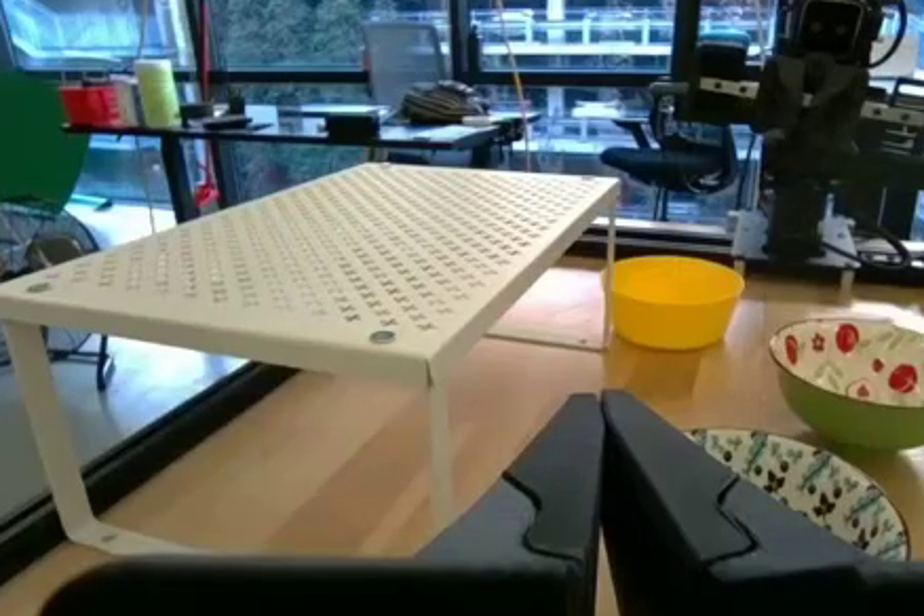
Prompt: The yellow bowl at (688, 317) is the target. Does the white perforated rack at (351, 277) need to go farther from the camera or closer to it to reach it? Select one.
(A) closer
(B) farther
Response: B

Prompt: Along the horizontal axis of the image, is the yellow bowl at (688, 317) left or right of the white perforated rack at (351, 277)?
(A) left
(B) right
Response: B

